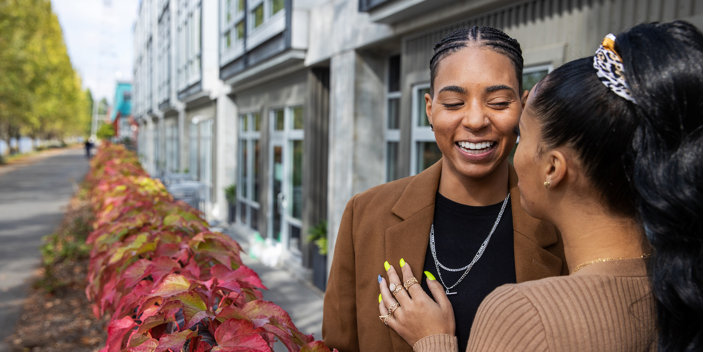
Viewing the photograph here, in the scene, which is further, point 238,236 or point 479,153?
point 238,236

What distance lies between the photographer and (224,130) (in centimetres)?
1234

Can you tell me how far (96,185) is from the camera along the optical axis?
7.92 meters

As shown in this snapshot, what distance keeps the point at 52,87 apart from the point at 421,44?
4126cm

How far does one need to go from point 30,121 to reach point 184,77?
3373 cm

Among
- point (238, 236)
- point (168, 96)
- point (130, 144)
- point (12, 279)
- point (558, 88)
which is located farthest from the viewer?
point (130, 144)

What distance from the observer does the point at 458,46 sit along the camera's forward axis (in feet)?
4.87

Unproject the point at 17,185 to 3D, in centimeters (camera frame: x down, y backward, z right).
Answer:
(38, -2075, -1392)

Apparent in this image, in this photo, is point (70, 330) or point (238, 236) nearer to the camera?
point (70, 330)

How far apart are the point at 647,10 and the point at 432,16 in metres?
2.05

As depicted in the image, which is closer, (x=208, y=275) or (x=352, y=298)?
(x=352, y=298)

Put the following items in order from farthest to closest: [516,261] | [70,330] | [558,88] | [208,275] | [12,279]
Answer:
[12,279], [70,330], [208,275], [516,261], [558,88]

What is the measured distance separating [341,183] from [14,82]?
27.0 metres

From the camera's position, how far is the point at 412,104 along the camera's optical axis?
5176 mm

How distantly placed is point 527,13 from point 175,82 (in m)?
16.4

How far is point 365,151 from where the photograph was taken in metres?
6.15

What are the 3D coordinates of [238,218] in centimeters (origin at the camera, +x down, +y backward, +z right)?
(103, -1205, -273)

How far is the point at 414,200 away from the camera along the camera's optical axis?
1661 millimetres

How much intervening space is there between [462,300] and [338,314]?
0.44m

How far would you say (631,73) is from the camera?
2.97 feet

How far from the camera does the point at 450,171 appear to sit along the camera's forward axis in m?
1.67

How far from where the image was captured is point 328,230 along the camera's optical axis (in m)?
6.74

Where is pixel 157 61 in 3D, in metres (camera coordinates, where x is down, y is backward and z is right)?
(-5.53, -24.02, -9.39)
